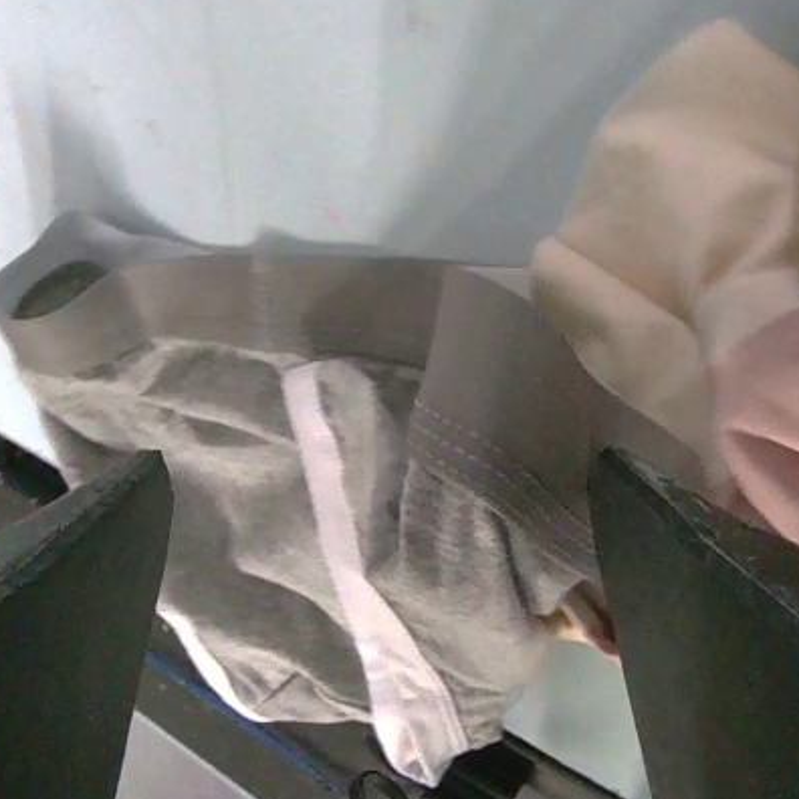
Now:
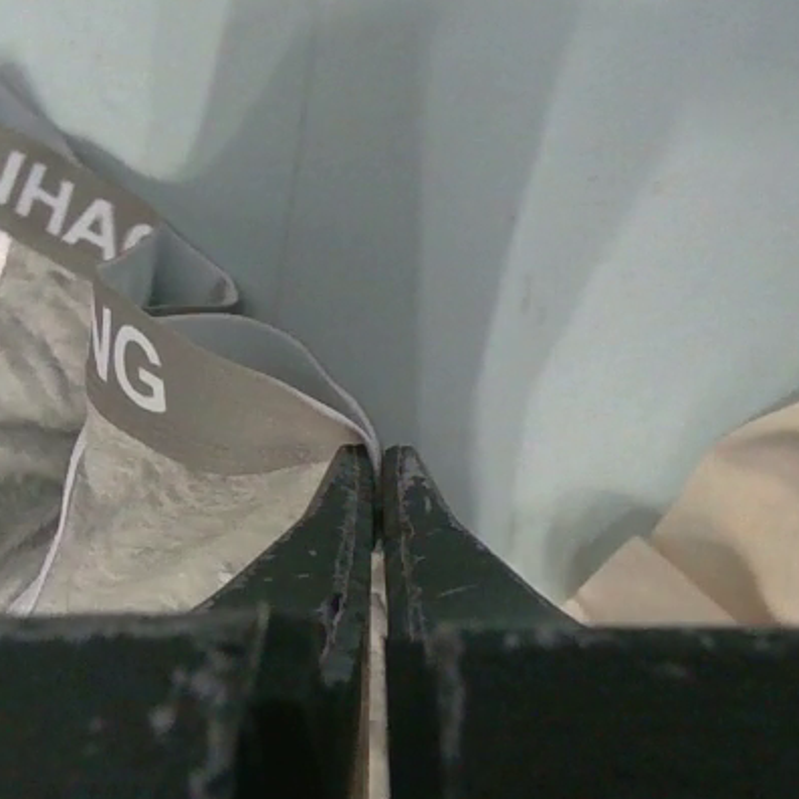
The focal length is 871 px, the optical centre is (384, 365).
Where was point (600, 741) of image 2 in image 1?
on the gripper
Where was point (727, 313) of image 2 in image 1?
out of view
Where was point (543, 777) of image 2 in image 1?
on the gripper
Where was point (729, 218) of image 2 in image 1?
out of view
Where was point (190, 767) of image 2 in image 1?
on the gripper
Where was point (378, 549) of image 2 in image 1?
on the gripper
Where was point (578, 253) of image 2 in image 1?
out of view
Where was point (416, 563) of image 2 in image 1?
on the gripper
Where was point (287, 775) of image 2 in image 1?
on the gripper
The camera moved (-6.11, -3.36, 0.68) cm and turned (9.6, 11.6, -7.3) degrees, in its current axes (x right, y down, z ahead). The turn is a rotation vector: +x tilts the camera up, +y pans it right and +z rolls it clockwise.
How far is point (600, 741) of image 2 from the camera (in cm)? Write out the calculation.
Match in image 1: it moves with the camera, so can't triangulate
Depth: about 3.2 cm
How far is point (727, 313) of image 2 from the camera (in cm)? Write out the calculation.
Match in image 1: out of view, so can't triangulate
Depth: about 18.4 cm
